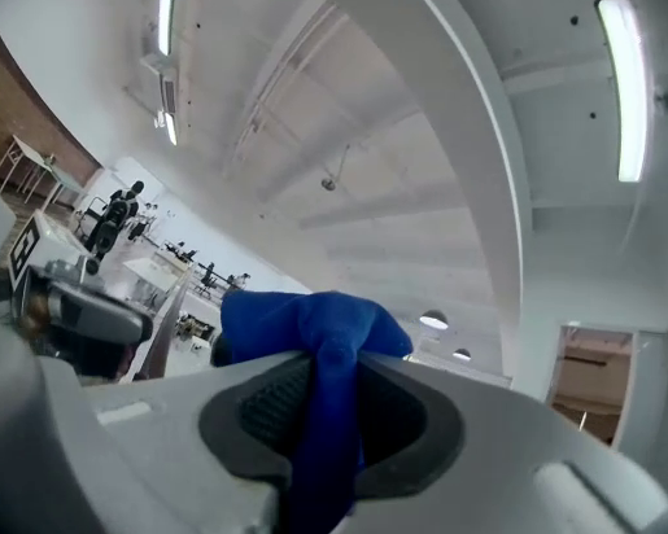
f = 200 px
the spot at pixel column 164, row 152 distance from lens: 3.692 m
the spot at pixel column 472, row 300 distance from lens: 3.594 m
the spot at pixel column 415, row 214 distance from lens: 2.830 m
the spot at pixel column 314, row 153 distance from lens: 2.766 m
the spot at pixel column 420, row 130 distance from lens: 1.754 m
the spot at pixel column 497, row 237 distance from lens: 0.836 m
